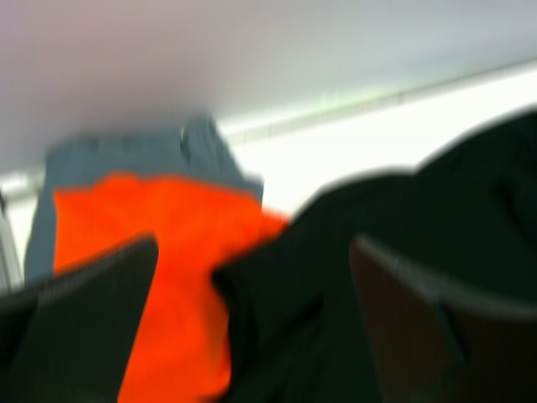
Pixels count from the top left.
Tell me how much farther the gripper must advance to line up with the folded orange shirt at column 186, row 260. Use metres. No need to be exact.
~0.05 m.
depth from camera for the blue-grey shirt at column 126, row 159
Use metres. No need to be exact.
~0.33 m.
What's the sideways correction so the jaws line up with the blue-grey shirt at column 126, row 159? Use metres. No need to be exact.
Left: 0.13 m.
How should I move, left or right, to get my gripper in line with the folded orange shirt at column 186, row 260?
Left.
